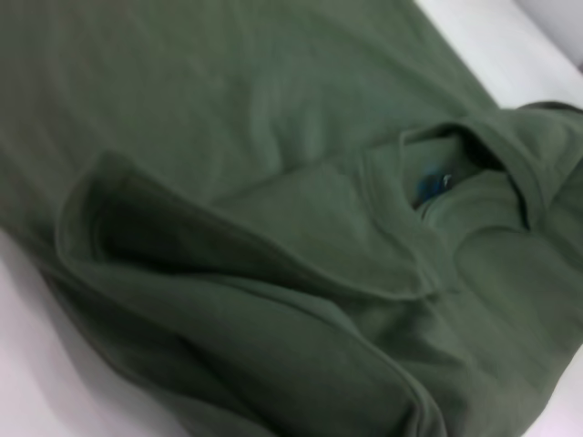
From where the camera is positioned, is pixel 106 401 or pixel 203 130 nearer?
pixel 106 401

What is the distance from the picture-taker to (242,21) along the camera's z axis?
0.358 meters

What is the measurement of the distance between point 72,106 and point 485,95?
1.179 ft

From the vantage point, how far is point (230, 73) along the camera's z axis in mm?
316

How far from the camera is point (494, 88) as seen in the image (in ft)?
1.788

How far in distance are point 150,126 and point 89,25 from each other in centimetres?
6.3

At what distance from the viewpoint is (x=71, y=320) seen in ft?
0.615

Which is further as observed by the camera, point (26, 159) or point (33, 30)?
point (33, 30)

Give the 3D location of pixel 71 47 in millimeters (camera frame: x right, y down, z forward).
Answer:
(-99, -80, 258)

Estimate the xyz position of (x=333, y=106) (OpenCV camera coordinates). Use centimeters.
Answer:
(3.1, -7.3, 35.2)

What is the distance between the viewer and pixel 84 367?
180 millimetres

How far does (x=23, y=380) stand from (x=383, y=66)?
330 millimetres

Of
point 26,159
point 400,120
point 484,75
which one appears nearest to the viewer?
point 26,159

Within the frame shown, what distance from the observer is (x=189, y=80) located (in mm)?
292

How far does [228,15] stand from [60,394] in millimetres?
260

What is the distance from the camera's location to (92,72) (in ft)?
0.840

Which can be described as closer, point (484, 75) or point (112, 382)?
point (112, 382)

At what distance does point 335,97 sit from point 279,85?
45 mm

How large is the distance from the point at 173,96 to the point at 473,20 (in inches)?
19.08

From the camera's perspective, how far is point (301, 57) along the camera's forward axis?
36.8 centimetres

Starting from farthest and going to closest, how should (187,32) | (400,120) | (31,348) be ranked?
(400,120), (187,32), (31,348)

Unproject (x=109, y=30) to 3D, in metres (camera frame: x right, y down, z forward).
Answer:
(-0.088, -0.096, 0.281)

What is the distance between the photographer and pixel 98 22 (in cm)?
27.9
